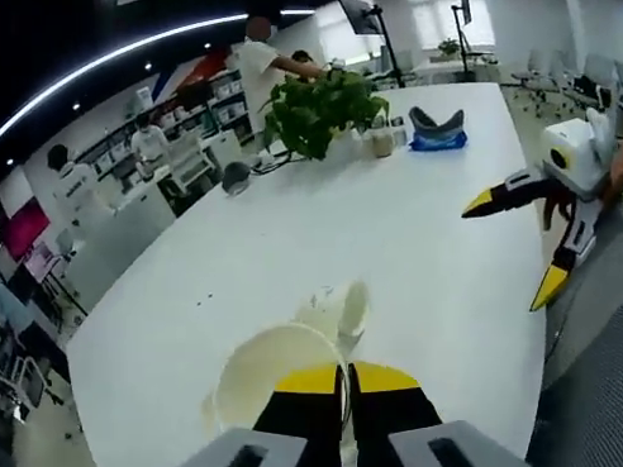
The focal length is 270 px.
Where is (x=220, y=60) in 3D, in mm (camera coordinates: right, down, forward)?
(-2340, -4207, 5327)

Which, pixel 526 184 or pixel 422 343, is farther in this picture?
pixel 422 343

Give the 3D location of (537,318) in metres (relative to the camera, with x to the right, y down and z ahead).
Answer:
(0.295, 0.113, 0.248)

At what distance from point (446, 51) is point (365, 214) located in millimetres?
4061

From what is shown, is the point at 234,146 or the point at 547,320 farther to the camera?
the point at 234,146

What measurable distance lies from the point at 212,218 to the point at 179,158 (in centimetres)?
234.8

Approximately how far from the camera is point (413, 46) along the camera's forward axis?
3.726 m

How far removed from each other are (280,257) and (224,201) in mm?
524

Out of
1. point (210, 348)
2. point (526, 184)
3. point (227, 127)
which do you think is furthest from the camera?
point (227, 127)

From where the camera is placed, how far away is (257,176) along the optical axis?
42.34 inches

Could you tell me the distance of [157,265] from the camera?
0.807 meters

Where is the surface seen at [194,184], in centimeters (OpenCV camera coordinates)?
(-138.5, -57.5, 291.5)

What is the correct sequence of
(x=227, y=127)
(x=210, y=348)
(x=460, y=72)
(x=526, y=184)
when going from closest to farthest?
(x=526, y=184), (x=210, y=348), (x=460, y=72), (x=227, y=127)

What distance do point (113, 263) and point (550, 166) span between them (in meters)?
1.298

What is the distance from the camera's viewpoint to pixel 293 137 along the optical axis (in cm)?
79.3

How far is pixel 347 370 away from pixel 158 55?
238.33 inches

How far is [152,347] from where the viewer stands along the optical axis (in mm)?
494

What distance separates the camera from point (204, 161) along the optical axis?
3.004 meters

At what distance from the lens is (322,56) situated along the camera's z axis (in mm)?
4742

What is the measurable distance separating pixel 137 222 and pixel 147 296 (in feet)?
1.586

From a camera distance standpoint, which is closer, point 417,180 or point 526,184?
point 526,184

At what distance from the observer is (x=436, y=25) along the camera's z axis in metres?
3.281

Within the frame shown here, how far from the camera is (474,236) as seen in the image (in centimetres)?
41.0
